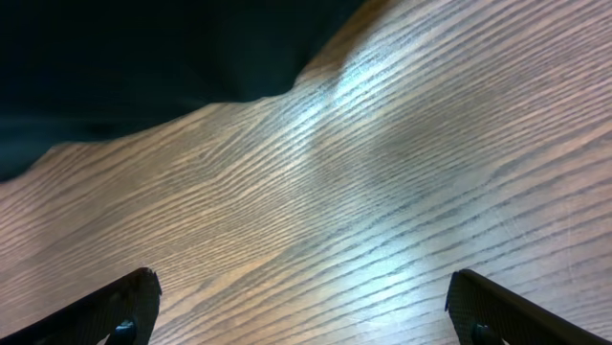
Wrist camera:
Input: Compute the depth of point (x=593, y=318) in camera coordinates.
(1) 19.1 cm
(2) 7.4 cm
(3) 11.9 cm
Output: 1
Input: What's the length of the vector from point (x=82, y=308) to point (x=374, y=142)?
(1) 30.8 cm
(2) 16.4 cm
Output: 2
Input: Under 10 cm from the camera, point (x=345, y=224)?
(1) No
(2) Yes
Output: 1
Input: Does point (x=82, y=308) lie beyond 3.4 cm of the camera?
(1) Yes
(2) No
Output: 1
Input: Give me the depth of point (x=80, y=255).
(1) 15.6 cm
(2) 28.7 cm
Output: 2
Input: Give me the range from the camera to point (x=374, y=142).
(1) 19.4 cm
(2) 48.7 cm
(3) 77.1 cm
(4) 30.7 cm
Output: 1
